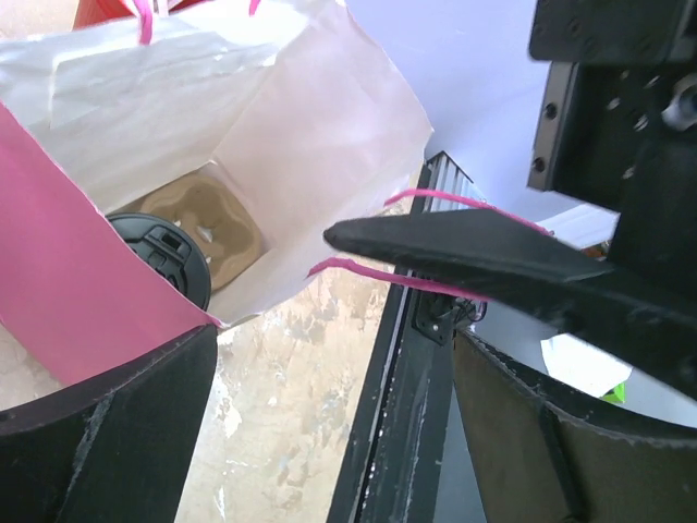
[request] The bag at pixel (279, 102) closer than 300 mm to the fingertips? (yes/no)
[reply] yes
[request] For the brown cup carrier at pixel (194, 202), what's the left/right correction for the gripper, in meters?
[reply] 0.151 m left, roughly.
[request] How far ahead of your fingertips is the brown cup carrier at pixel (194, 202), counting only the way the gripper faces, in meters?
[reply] Estimated 0.250 m.
